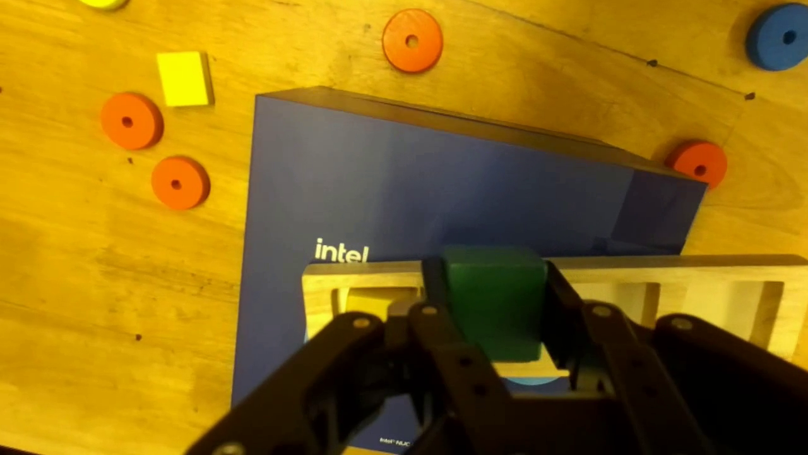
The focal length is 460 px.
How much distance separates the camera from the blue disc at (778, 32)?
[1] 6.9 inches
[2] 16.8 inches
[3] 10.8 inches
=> 3
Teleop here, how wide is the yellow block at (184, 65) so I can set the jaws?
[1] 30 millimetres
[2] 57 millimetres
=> 1
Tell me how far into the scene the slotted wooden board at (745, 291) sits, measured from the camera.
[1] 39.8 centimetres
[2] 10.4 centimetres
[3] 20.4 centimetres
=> 3
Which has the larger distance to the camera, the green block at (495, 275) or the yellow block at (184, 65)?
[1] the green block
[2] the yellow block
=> 2
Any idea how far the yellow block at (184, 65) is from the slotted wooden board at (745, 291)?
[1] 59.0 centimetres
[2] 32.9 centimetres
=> 2
